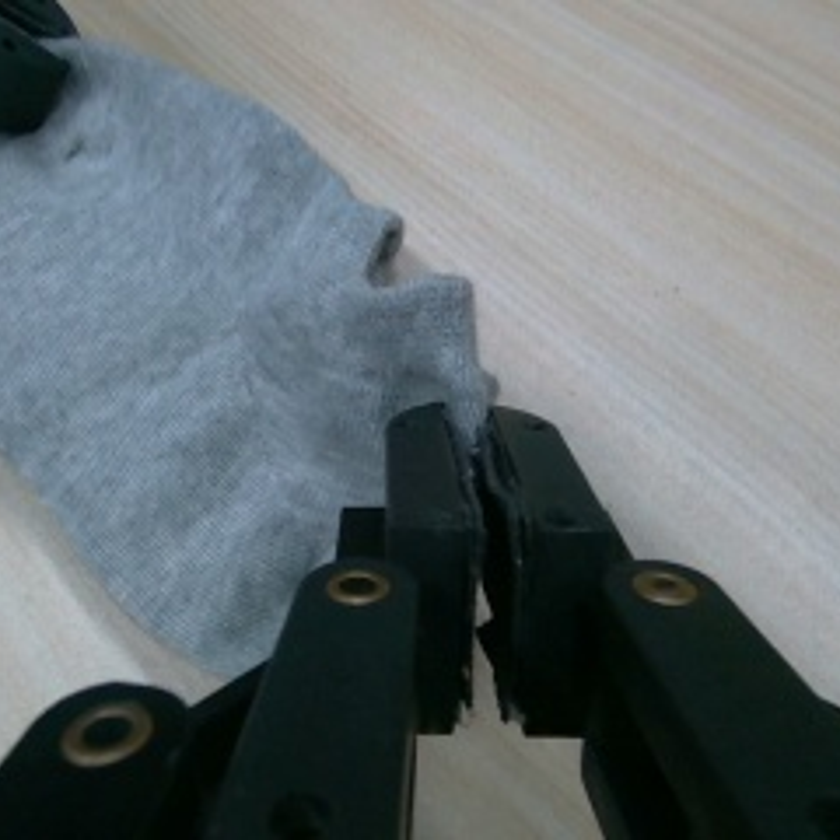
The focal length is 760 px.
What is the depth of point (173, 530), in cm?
12.0
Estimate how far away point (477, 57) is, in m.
0.182
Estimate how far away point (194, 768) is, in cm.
5.8
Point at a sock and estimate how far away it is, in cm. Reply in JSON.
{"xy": [127, 260], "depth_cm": 15.7}
